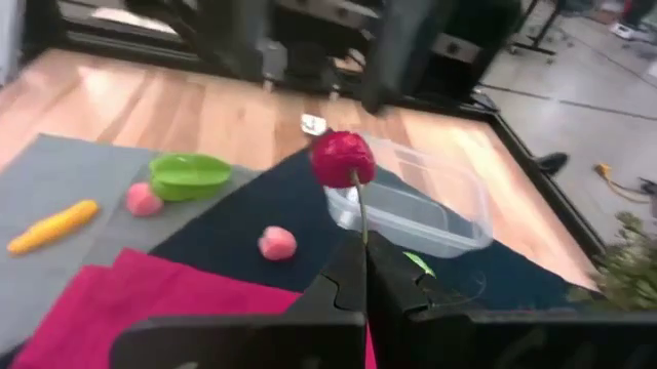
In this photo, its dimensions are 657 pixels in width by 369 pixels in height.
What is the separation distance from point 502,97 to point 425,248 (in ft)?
10.431

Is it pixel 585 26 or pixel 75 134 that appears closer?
pixel 75 134

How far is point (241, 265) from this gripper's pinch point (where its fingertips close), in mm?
207

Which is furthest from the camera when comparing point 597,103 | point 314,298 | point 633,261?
point 597,103

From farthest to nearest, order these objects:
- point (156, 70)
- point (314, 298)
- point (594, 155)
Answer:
point (594, 155), point (156, 70), point (314, 298)

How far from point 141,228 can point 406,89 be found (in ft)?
0.889

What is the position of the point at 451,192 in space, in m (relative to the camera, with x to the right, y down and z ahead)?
(0.161, 0.007, 0.445)

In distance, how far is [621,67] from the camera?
13.811 feet

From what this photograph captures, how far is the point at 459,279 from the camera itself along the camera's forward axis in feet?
1.102

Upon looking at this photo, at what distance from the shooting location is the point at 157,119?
0.407m

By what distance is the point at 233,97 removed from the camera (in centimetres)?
48.0

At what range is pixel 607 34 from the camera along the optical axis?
13.754 feet

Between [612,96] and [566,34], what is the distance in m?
1.331

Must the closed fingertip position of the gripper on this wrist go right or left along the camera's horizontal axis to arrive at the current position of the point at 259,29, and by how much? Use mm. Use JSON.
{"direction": "left", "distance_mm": 37}

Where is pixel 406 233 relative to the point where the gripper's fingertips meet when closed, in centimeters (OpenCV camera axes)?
(6.4, 2.7, 21.8)

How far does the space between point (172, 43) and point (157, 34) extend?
0.106 ft

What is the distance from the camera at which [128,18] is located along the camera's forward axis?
53.9cm

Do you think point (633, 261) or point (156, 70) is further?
point (156, 70)

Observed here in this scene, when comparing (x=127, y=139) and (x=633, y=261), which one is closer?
(x=633, y=261)

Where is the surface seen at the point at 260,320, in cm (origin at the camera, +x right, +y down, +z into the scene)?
(-0.7, 1.4, 3.5)

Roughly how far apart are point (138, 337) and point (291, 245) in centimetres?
26.9

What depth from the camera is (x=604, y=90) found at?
3.671 m

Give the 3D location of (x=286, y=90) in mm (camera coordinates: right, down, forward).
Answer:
(-69, -153, 530)

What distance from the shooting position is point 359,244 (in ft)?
0.307

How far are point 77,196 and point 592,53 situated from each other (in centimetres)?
567.1

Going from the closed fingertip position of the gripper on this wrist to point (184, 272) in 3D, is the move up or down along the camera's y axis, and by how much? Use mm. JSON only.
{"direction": "down", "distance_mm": 50}

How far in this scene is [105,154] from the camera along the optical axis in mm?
346
